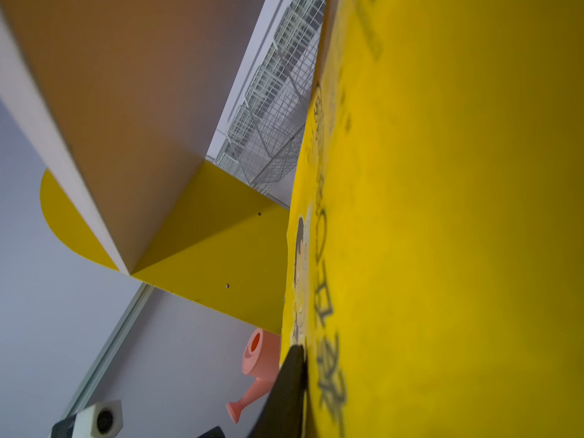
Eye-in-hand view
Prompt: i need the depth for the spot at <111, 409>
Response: 300 mm

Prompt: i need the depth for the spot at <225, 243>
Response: 439 mm

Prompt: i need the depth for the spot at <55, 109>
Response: 70 mm

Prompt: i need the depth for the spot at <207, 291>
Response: 409 mm

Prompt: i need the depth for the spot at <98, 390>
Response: 606 mm

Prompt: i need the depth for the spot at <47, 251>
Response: 625 mm

